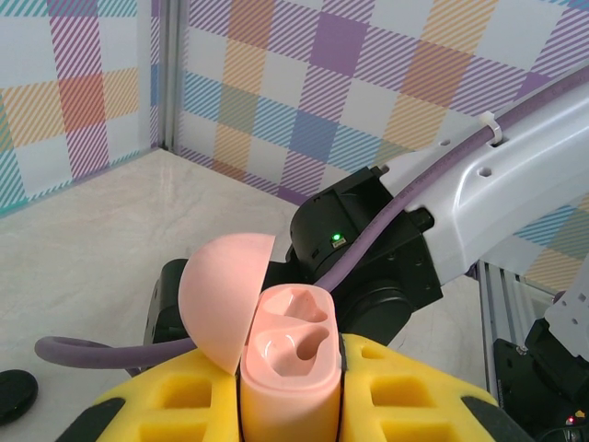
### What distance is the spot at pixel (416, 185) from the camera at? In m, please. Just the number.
0.177

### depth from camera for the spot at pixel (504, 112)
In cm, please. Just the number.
18.9

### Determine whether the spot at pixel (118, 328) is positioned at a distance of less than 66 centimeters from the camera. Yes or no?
yes

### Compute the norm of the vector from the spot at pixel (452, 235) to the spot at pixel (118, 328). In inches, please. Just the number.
15.4

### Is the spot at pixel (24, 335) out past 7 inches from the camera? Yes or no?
yes

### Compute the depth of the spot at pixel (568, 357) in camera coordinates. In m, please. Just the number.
0.363

